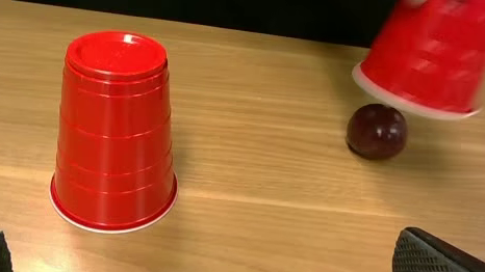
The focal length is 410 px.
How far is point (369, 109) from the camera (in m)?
0.373
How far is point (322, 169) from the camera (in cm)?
35.7
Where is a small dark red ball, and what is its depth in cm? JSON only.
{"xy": [377, 132], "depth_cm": 35.7}
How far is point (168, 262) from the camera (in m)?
0.258
